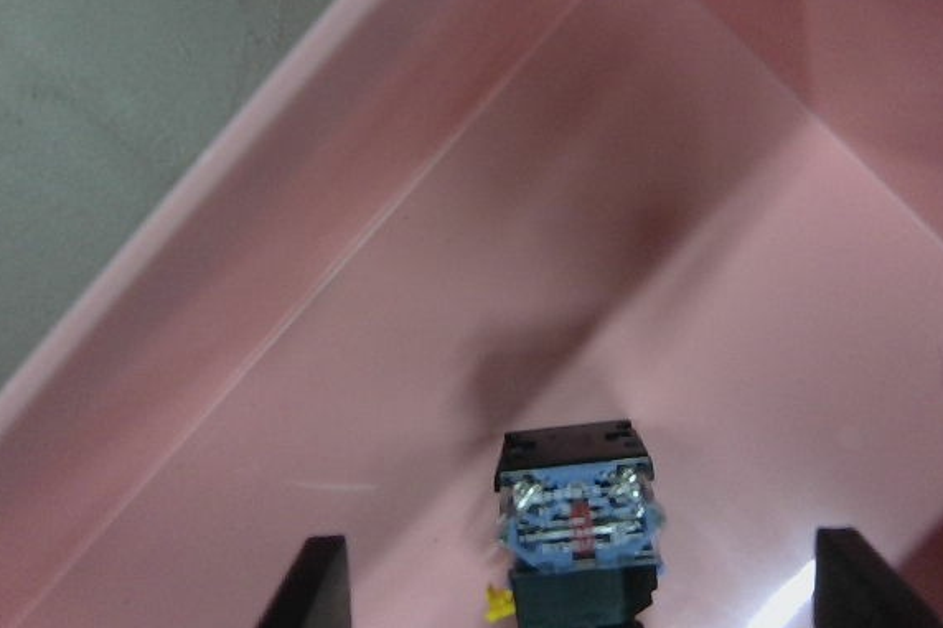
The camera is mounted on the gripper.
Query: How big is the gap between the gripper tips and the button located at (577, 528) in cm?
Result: 0.6
